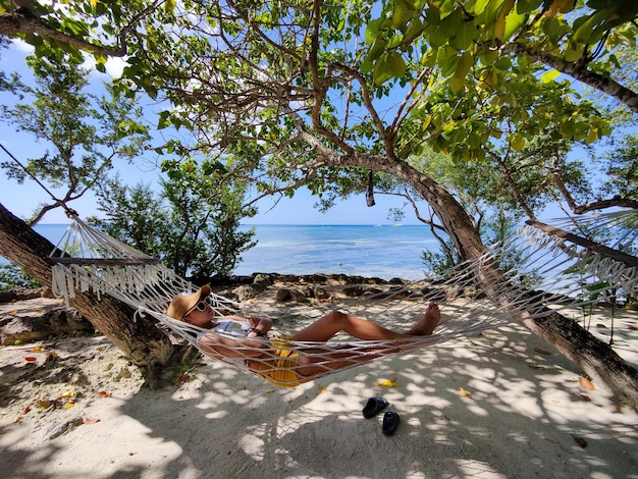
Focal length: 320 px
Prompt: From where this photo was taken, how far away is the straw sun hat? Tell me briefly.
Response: 1.74 m.

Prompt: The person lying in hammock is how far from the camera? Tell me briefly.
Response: I'd say 1.53 m.

